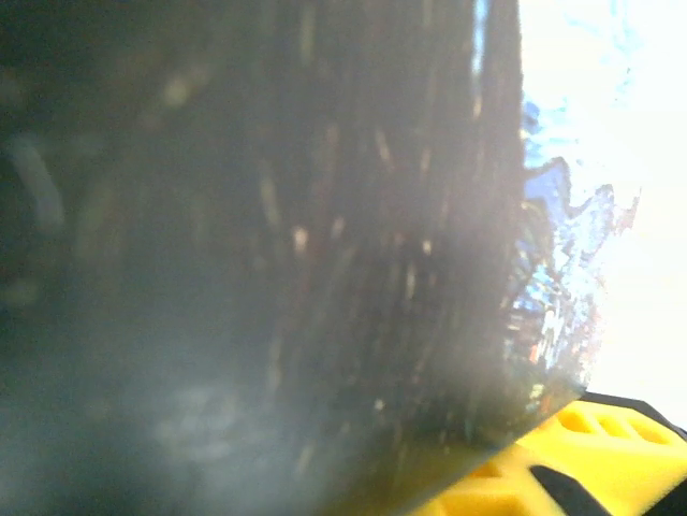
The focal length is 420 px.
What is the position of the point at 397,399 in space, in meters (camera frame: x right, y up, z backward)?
(0.007, -0.017, -0.051)

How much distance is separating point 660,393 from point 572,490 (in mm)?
616

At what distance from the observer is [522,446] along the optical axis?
0.227 ft

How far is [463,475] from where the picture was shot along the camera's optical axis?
5.8cm

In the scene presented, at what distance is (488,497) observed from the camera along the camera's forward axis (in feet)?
0.190

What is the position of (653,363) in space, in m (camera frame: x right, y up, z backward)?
(0.399, -0.133, -0.530)

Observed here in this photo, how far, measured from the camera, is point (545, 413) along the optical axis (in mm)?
84

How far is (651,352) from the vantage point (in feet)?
1.735

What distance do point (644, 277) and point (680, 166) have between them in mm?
136

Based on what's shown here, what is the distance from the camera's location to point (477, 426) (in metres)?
0.063

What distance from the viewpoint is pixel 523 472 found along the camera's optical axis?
6.1 centimetres

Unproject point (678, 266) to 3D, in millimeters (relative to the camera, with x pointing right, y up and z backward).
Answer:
(408, -8, -500)

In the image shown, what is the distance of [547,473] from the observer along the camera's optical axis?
60mm

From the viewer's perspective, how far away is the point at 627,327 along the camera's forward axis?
0.537 m
